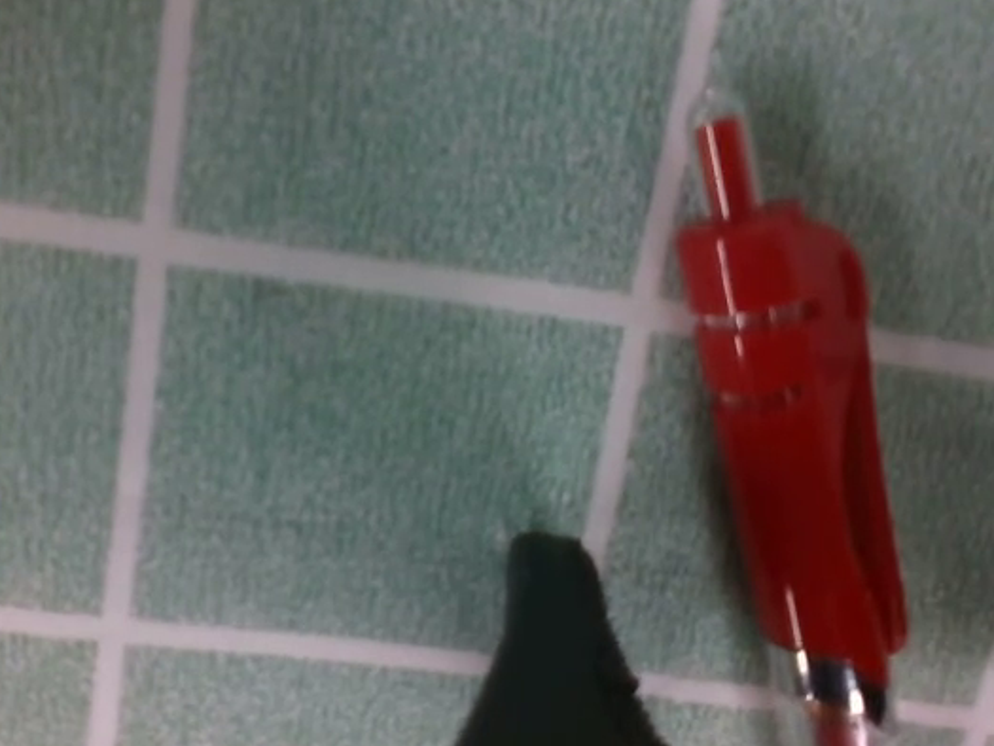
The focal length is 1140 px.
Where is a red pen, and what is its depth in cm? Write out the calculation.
Pixel: (775, 284)
Edges: (726, 473), (877, 443)
Apparent size = sqrt((877 - 726)^2 + (473 - 443)^2) = 154 px
True size: about 1.4 cm
Depth = focal length * true size / apparent size = 1140 * 1.4 / 154 = 10.4 cm
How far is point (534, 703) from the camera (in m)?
0.080
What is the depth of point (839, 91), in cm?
11.1
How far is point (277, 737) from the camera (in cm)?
12.0
